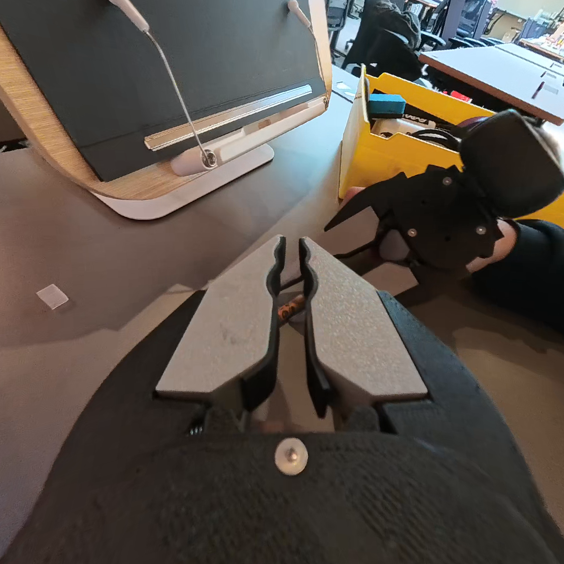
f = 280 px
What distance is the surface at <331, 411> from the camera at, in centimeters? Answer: It's 19.8 cm away.
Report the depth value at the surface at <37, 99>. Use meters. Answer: I'd say 0.126 m.
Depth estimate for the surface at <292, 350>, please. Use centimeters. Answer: It's 21.9 cm away.
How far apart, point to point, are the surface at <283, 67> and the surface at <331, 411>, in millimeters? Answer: 306 mm or so.
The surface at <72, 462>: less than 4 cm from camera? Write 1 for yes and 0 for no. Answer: 0
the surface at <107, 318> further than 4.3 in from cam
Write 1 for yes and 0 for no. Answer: 1
